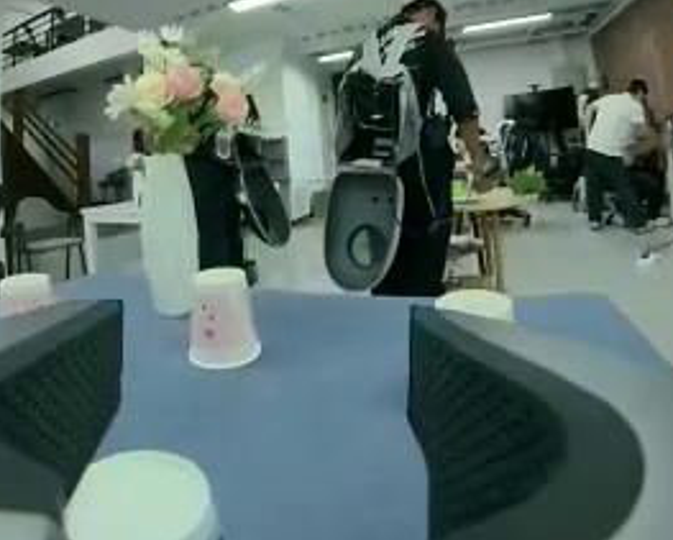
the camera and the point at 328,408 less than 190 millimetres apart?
no
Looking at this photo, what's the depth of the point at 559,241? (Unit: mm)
about 3455 millimetres
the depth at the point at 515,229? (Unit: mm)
about 4121 millimetres
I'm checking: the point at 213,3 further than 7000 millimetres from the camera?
no
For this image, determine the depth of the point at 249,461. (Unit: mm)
about 268 millimetres
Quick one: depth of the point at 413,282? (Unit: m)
about 1.564 metres
